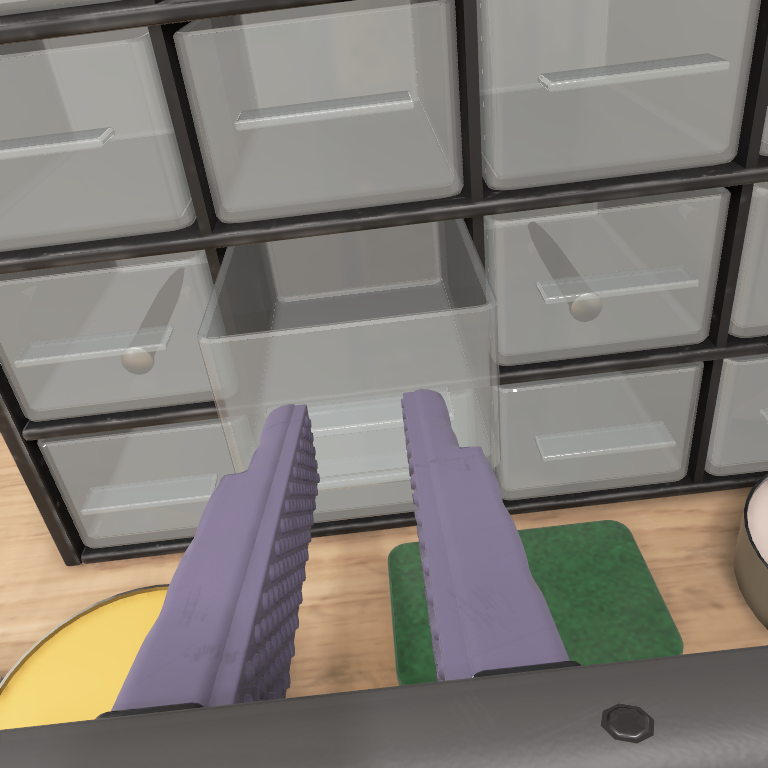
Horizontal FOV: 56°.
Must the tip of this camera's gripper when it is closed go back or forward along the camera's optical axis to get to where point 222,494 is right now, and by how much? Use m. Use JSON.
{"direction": "back", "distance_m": 0.057}

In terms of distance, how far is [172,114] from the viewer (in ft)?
0.77

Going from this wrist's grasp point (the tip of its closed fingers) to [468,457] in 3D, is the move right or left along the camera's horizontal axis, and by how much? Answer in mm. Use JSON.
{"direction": "right", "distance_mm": 25}

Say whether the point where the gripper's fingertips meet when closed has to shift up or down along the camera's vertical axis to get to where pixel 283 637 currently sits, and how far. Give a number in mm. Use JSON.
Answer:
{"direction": "down", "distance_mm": 30}

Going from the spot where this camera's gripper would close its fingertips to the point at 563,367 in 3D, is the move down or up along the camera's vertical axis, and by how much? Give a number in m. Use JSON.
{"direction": "up", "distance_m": 0.022}

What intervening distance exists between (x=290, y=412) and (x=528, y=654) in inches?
4.52

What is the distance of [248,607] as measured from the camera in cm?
11.2

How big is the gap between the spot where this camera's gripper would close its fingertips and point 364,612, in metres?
0.12

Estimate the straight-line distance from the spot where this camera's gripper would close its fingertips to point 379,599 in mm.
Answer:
122

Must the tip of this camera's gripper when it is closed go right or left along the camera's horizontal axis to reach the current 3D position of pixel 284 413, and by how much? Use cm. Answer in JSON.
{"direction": "left", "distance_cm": 2.0}

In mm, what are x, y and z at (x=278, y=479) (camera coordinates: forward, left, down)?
(156, 23, 21)

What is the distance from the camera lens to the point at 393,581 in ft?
0.89

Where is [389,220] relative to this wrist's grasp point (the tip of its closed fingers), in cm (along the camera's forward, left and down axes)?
(4.9, -0.9, -7.3)

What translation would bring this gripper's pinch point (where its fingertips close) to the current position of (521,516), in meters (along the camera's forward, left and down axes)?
(0.128, -0.071, 0.046)

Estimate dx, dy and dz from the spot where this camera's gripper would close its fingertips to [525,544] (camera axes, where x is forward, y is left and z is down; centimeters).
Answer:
(7.0, -6.1, 4.7)

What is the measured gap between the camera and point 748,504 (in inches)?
11.48

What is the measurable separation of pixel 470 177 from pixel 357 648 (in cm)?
18.4

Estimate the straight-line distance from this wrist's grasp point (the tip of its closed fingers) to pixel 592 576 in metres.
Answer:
0.11

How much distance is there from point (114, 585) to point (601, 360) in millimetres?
235

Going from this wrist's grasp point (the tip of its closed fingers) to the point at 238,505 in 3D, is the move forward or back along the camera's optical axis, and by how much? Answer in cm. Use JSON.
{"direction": "back", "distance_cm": 6.3}
